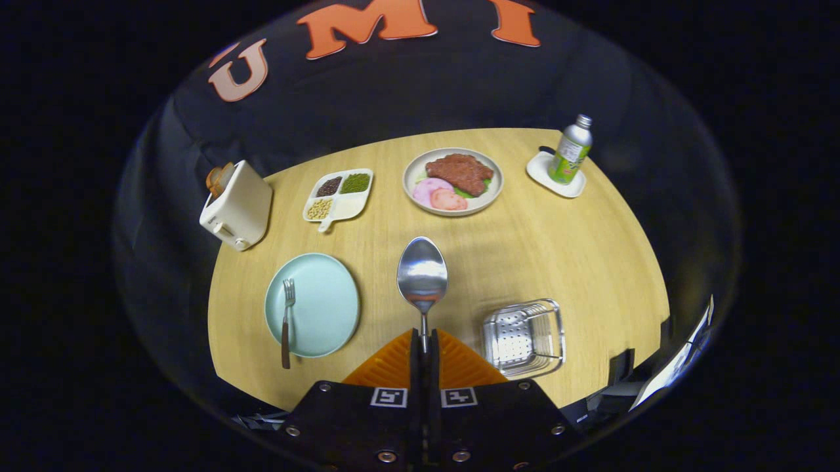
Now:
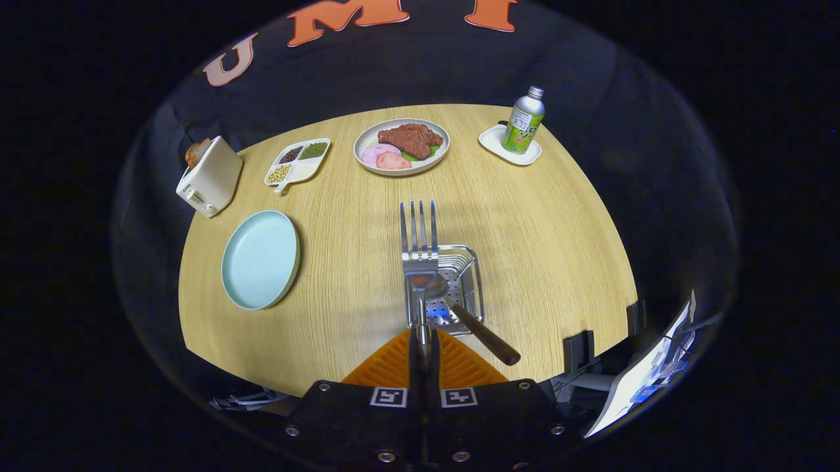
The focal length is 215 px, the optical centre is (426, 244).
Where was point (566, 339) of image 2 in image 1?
[612, 359]
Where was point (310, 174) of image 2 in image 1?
[356, 212]
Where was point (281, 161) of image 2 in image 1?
[319, 194]
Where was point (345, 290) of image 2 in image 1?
hidden
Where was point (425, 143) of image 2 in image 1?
[478, 178]
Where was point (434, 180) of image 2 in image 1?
[492, 220]
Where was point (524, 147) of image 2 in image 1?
[570, 177]
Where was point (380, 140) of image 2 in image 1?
[429, 174]
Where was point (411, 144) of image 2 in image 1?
[464, 179]
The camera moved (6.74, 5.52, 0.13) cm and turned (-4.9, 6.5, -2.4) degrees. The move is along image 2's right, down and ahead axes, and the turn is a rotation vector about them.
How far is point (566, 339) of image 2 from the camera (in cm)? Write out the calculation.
Match in image 1: (612, 359)
Lens distortion: too large to triangulate
Estimated depth ≈ 26.1 cm
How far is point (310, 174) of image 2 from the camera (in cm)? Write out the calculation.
Match in image 1: (356, 212)
Lens distortion: too large to triangulate
Estimated depth ≈ 39.8 cm
